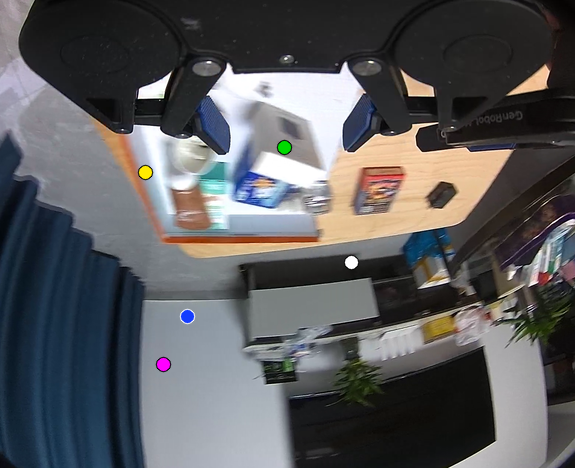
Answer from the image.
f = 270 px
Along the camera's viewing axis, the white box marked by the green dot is 0.22 m out.
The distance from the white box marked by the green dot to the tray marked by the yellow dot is 0.17 m.
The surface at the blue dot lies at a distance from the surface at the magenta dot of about 0.37 m.
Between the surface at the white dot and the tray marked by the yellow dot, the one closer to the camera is the tray marked by the yellow dot.
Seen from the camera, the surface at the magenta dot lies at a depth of 1.46 m.
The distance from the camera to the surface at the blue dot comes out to 1.66 m.
